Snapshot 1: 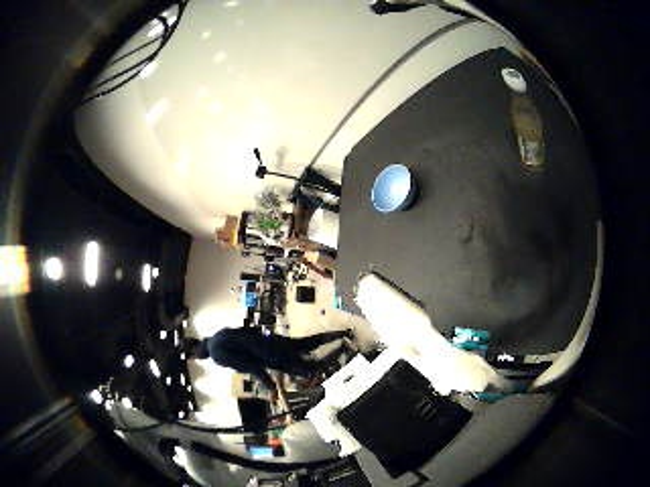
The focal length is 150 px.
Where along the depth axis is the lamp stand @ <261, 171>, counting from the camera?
1025 mm
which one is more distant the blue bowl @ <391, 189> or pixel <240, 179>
pixel <240, 179>
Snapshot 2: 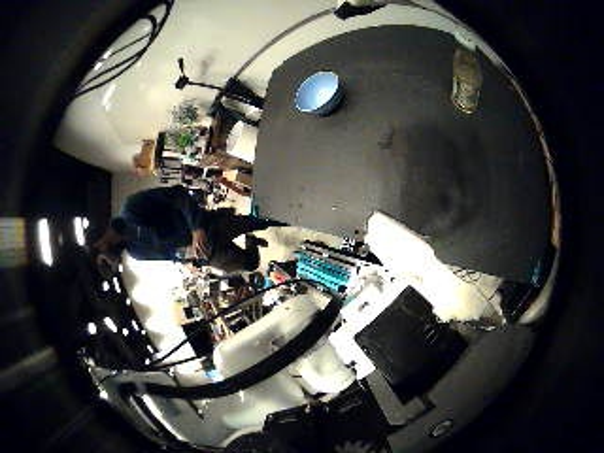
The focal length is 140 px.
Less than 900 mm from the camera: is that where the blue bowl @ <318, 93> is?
yes
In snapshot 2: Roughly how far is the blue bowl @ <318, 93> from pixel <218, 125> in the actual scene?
1115 mm
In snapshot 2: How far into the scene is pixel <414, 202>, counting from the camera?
266 mm
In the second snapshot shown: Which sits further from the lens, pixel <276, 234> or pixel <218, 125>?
pixel <276, 234>
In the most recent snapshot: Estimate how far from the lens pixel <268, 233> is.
2013 mm
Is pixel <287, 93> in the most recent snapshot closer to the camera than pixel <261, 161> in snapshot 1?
yes
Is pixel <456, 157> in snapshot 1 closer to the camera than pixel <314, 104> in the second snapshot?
yes
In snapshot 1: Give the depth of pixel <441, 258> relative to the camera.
329 mm
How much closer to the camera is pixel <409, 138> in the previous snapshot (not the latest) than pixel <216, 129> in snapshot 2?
562 mm
